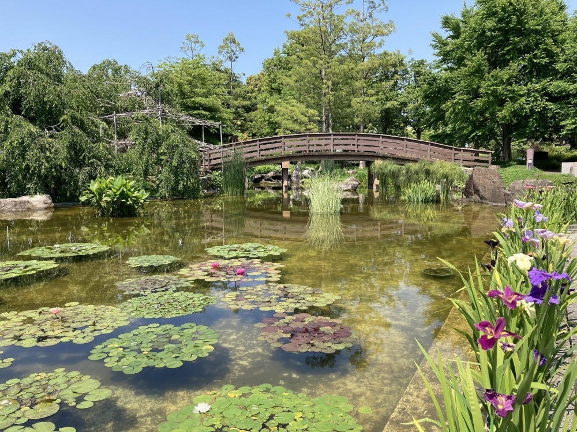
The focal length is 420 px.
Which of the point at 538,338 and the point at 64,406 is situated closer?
the point at 538,338

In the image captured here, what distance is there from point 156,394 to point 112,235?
17.5ft

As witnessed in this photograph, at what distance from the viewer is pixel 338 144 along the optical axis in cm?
1708

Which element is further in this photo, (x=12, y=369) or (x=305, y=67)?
(x=305, y=67)

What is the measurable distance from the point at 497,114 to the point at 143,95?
14700 millimetres

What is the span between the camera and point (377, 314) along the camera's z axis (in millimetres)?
3414

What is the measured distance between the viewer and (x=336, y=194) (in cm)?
1002

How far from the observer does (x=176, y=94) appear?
73.7 feet

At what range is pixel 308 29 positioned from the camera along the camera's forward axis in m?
23.2

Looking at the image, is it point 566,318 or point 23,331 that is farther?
point 23,331

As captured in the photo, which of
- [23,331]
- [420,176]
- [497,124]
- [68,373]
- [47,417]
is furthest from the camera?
[497,124]

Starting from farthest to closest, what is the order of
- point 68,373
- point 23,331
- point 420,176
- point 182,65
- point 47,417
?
point 182,65, point 420,176, point 23,331, point 68,373, point 47,417

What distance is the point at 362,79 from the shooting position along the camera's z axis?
24250mm

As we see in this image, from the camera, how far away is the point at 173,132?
1316 cm

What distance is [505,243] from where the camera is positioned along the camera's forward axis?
254 cm

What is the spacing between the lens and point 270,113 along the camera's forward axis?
27.8 meters

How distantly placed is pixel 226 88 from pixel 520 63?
2276 centimetres

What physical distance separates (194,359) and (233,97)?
103 feet

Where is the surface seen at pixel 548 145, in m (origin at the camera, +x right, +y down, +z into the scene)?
(15.16, -4.14, 24.47)

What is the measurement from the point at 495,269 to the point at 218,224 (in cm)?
680

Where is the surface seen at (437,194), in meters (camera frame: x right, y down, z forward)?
(5.44, -0.80, 15.37)

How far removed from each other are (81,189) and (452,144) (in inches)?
714

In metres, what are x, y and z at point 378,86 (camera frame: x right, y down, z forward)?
(5.31, -7.65, 24.81)
